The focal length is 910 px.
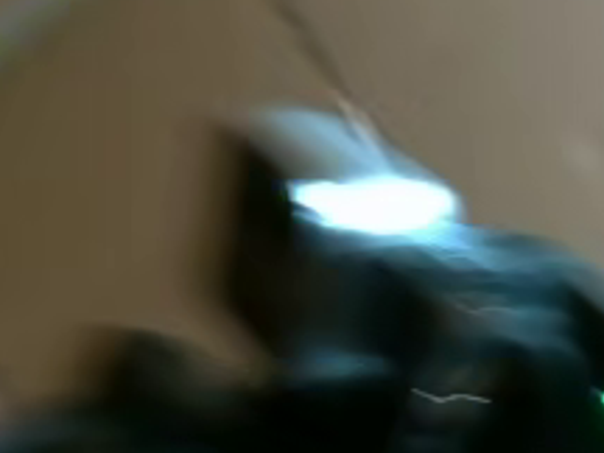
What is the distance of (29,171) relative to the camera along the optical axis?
0.865 meters

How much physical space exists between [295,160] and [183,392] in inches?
2.18

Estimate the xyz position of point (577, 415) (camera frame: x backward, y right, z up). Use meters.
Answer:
(-0.217, 0.068, -0.046)

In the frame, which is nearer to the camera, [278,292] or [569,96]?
[278,292]

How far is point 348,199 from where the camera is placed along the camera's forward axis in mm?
170

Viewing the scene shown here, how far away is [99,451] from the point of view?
6.59 inches

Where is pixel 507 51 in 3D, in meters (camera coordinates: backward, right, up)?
(-0.804, 0.180, 0.150)

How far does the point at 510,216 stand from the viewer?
0.829 m

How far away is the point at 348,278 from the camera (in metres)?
0.166

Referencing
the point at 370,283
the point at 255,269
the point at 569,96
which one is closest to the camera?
the point at 370,283

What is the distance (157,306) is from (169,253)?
54 millimetres

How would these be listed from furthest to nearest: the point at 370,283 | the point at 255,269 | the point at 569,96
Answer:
the point at 569,96 > the point at 255,269 > the point at 370,283

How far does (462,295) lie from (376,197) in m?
0.024

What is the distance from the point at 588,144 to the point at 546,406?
63.5cm

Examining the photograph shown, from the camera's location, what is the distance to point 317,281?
0.171m

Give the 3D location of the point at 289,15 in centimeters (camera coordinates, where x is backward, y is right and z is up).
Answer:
(-81.6, -1.0, 18.1)

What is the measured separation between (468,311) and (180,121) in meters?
0.696

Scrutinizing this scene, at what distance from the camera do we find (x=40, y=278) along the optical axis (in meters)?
0.882

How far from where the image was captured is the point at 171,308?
0.874m

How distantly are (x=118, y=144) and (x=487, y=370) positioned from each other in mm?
674

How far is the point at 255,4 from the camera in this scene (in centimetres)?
81.6
